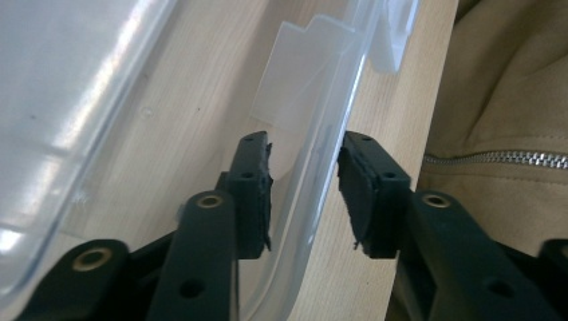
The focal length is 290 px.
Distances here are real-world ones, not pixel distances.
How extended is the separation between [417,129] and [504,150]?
0.05 meters

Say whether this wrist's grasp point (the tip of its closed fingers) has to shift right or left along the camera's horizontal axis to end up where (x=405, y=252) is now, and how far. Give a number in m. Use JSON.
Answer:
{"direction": "right", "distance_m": 0.026}

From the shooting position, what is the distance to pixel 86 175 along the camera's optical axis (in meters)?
0.15

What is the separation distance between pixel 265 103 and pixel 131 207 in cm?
9.3

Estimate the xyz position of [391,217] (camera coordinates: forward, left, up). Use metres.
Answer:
(0.076, -0.028, -0.015)

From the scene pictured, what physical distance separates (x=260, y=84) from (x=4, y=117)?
0.13m

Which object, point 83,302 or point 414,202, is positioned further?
point 414,202

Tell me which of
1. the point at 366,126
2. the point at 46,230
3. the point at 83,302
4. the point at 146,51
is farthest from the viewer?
the point at 366,126

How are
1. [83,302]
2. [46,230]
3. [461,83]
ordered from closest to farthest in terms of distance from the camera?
[83,302]
[46,230]
[461,83]

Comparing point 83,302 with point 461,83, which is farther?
point 461,83

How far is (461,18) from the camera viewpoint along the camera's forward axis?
0.777 feet

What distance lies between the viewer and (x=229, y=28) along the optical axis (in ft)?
0.57

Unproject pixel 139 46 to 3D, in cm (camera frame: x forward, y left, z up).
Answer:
(16.2, 8.1, 6.4)

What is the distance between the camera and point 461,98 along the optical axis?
0.21 meters

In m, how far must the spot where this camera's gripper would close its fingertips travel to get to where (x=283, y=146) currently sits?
0.07

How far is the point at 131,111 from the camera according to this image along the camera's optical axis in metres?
0.16

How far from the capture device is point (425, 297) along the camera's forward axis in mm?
63

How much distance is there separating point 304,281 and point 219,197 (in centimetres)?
11.5

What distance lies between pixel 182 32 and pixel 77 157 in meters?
0.09

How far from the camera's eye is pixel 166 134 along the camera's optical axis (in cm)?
15.9

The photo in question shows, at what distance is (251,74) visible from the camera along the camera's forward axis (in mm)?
174

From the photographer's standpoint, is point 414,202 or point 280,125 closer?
point 414,202

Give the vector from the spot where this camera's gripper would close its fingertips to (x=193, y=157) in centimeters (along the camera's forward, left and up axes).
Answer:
(5.3, 5.5, -0.3)

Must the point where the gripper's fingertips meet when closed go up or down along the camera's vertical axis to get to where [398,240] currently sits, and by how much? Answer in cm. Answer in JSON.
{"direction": "down", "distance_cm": 2.6}

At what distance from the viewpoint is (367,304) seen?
0.568 ft

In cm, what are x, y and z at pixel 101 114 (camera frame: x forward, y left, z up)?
(15.4, 9.7, 2.5)

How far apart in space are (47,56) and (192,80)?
74mm
